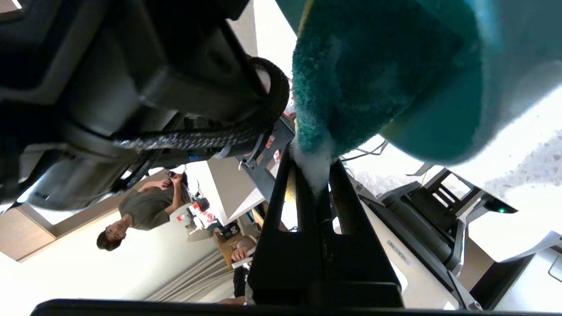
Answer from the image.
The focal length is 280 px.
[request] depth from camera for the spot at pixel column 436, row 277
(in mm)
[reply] Roughly 388mm.
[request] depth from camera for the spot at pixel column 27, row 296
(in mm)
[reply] Roughly 3030mm.
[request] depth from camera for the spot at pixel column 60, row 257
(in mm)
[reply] Roughly 3080mm.
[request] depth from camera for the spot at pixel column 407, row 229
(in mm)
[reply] Roughly 446mm.
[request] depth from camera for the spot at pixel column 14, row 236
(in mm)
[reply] Roughly 2749mm.
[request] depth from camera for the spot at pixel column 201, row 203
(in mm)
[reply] Roughly 1739mm.
